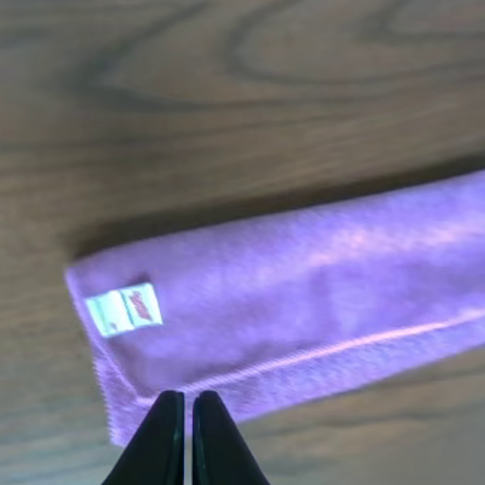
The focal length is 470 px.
Query: A vertical line starts at the photo's centre and slides sideways. To cross the white tag at 123,311 before reaching a side edge, which way should it slide, right or left?
Result: Left
Query: Turning the image 90 degrees clockwise, in which half would the white tag at 123,311 land, top or bottom?
Result: Top
Query: Suppose you set the white tag at 123,311 and the purple cloth at 320,297 one over the other. Which one could fully conceal the other beneath it, the white tag at 123,311 or the purple cloth at 320,297?
Result: The purple cloth
Query: If each had a box made to fit it snugly and you swapped their boxes, which would rattle around loosely, the white tag at 123,311 or the purple cloth at 320,297?
Result: The white tag
